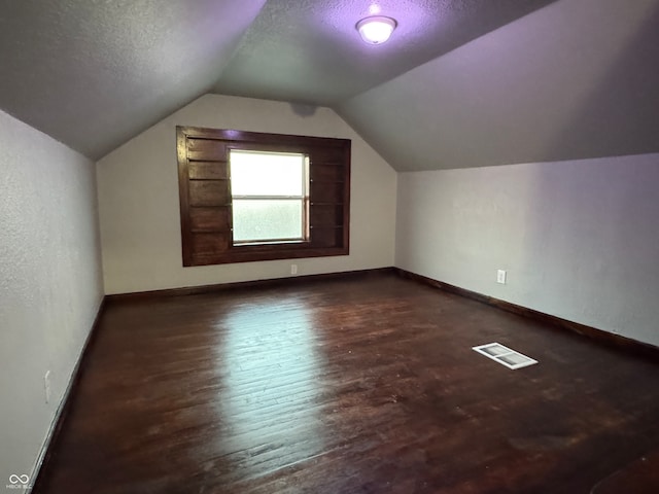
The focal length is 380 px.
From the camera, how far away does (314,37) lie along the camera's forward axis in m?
2.68

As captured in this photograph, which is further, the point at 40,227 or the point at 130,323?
the point at 130,323

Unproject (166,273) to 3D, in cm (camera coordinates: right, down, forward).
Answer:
(-182, 29, 426)

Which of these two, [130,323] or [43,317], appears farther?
[130,323]

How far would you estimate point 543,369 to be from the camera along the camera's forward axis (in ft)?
8.41

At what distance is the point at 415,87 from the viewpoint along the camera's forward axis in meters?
3.50

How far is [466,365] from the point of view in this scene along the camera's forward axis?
8.57ft

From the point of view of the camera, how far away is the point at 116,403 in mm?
2125

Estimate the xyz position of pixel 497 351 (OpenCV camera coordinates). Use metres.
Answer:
(1.26, 0.78, 2.86)

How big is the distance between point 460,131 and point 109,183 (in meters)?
3.58

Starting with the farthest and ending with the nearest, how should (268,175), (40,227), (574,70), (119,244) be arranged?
(268,175), (119,244), (574,70), (40,227)

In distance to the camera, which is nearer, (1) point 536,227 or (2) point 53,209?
(2) point 53,209

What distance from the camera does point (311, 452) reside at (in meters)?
1.75

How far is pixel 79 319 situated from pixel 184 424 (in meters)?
1.26

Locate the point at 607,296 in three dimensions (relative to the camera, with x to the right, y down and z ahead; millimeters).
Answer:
(2214, 398, 3047)

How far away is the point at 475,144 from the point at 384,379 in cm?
256

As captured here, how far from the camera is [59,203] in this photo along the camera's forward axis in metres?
2.21

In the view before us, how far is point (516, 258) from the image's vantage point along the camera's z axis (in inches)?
149

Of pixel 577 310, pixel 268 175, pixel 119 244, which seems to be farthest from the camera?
pixel 268 175

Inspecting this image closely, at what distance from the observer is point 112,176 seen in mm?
3928

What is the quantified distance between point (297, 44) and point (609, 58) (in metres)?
2.00

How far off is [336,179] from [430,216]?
1327 mm

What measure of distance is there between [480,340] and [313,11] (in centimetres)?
266
